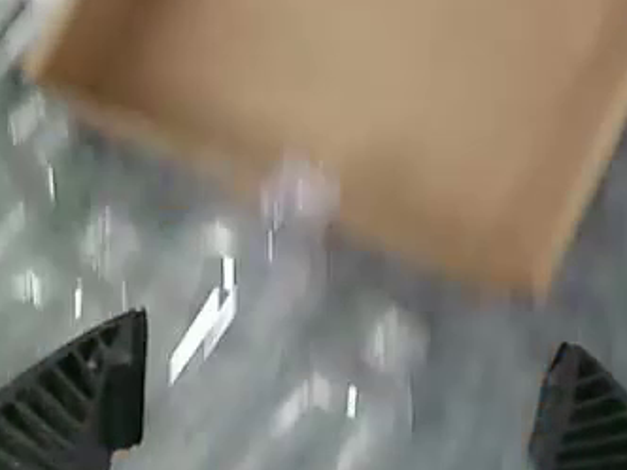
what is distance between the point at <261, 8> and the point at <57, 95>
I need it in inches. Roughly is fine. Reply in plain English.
Straight-line distance, the point at <261, 8> to the point at <57, 95>: 4 in.
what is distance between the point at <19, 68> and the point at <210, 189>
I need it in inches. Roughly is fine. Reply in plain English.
Straight-line distance, the point at <19, 68> to the point at <210, 189>: 3 in.
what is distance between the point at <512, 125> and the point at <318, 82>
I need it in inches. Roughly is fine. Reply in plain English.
Straight-line distance, the point at <512, 125> to the point at <318, 82>: 3 in.
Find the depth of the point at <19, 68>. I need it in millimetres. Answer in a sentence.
Measured from the camera, the point at <19, 68> is 294 mm away.
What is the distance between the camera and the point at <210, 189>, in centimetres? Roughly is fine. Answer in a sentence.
Relative to the camera, the point at <210, 189> sits at a depth of 30 cm.
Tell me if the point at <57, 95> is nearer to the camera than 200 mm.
Nope
